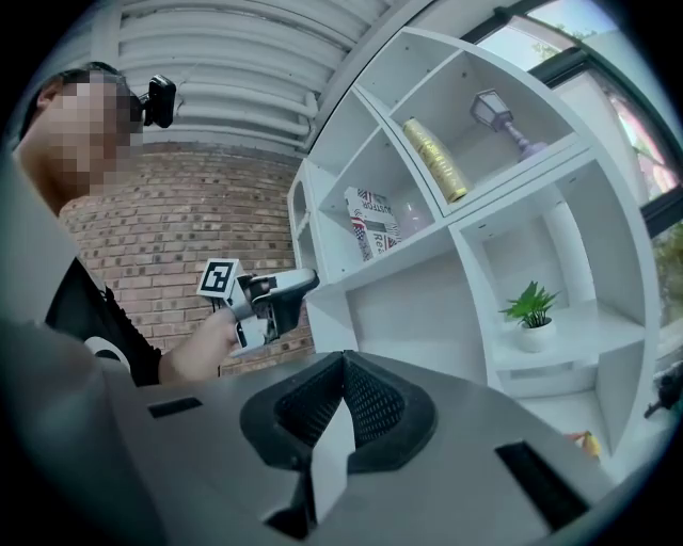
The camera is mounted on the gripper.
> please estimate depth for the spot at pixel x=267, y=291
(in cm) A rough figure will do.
about 23 cm
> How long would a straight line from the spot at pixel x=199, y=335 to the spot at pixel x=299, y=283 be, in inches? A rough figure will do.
about 8 in
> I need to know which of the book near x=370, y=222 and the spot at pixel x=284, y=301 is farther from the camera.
the book near x=370, y=222
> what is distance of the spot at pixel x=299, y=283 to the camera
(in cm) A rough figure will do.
about 24 cm
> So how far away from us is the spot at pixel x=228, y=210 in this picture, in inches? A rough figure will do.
about 32 in
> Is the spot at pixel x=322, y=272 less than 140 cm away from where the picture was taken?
yes
